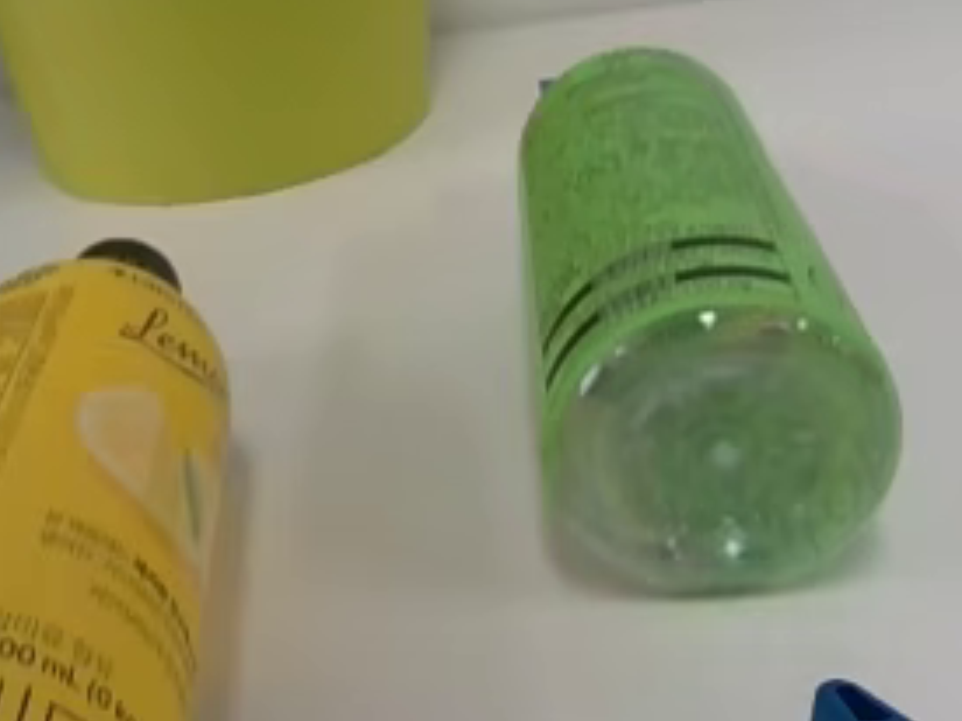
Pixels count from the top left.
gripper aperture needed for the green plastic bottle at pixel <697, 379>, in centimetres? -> Around 5.7 centimetres across.
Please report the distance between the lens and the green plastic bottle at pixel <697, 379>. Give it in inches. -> I'd say 9.4 inches.
